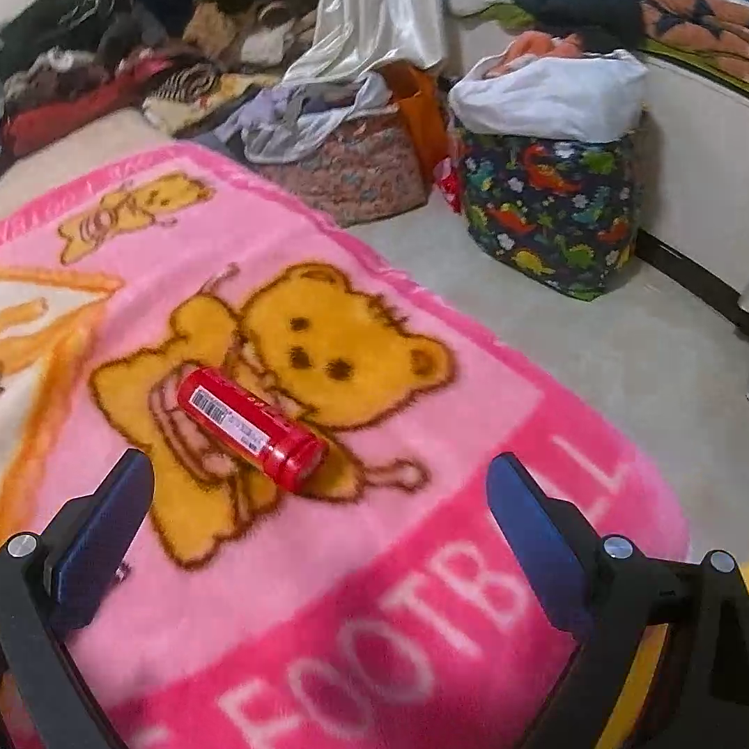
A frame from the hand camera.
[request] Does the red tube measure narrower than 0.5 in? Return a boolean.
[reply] false
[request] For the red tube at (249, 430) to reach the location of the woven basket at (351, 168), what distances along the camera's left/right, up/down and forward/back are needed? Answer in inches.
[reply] right by 5.0 in, up by 21.7 in and forward by 38.5 in
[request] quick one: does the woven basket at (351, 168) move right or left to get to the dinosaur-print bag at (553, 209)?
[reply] right
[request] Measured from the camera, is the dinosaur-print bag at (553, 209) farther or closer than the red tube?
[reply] farther
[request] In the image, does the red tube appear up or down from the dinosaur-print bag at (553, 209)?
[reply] down
